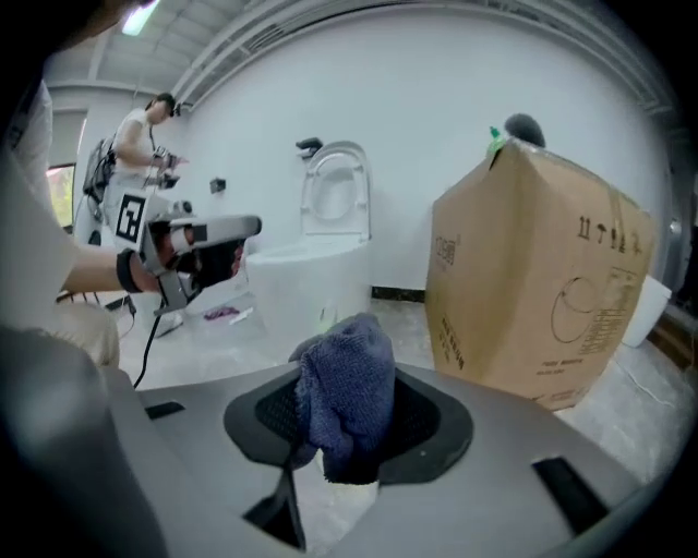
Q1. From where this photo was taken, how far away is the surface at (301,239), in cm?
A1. 85.7 centimeters.

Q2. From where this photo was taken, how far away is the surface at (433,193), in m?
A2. Around 0.863 meters.

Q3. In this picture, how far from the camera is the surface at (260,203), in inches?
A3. The camera is 48.9 inches from the surface at (260,203).

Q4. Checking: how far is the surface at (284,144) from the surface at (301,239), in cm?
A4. It's about 88.4 centimeters.

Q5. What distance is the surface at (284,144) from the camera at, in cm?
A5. Approximately 102.0 centimeters.

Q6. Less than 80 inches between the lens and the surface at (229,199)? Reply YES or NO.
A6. YES.

